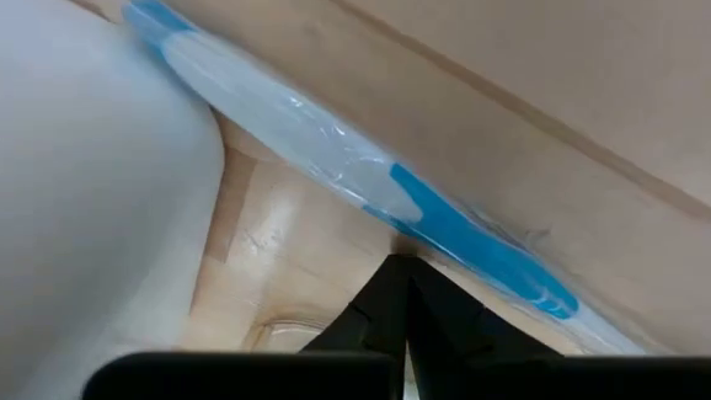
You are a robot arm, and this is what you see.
Estimate how far from the lens the surface at 564,131 is.
A) 13.0 cm
B) 7.4 cm
B
Estimate how far from the lens the surface at 389,94 is.
A) 16.7 cm
B) 24.2 cm
C) 11.5 cm
D) 7.9 cm
D
Estimate how far from the lens the surface at 490,218 is.
A) 9.1 cm
B) 16.2 cm
A
Estimate how far from the lens the surface at 548,92 is.
A) 3.7 cm
B) 13.4 cm
C) 7.1 cm
C
Estimate how far from the lens the surface at 261,196 is.
A) 35.4 cm
B) 64.8 cm
C) 10.6 cm
D) 19.4 cm
C
Estimate how far from the lens the surface at 453,220 is.
A) 2.9 cm
B) 9.4 cm
C) 5.2 cm
B
